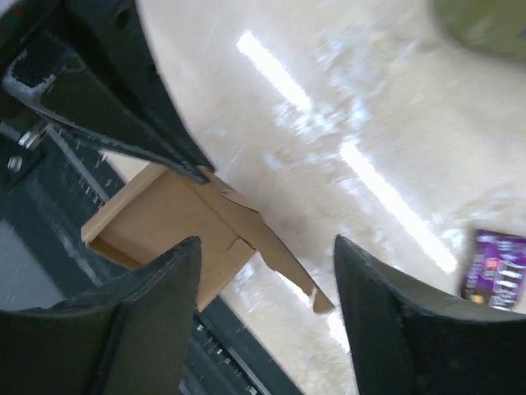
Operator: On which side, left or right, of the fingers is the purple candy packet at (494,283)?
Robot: Right.
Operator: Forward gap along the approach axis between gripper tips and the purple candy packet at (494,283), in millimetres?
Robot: 48 mm.
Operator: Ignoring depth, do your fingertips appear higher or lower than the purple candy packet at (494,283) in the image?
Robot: Higher.
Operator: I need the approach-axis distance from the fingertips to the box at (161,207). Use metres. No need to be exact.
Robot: 0.08 m.
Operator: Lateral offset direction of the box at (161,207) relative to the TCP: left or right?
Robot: Left.
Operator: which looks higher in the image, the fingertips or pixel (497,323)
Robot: The fingertips.
